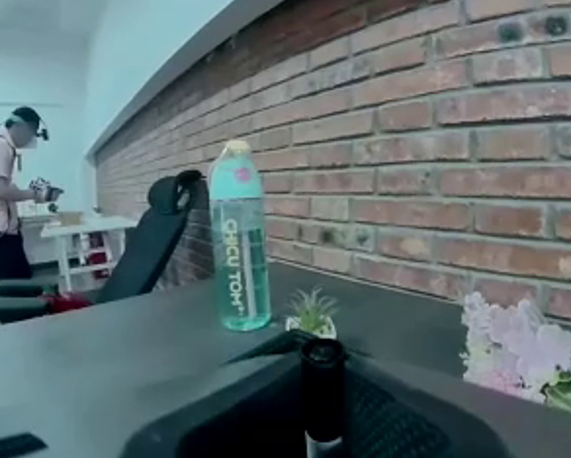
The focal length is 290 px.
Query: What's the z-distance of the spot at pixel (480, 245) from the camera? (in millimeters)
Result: 419 millimeters, roughly.
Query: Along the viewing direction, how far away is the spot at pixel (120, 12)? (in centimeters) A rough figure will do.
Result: It's about 172 centimeters away.
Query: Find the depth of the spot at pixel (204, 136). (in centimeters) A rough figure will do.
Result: Roughly 111 centimeters.
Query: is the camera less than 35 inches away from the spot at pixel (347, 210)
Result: yes
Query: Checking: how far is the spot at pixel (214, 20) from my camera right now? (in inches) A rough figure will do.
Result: The spot at pixel (214, 20) sits about 29 inches away.
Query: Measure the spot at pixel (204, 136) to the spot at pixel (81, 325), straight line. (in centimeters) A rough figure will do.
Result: I get 83 centimeters.
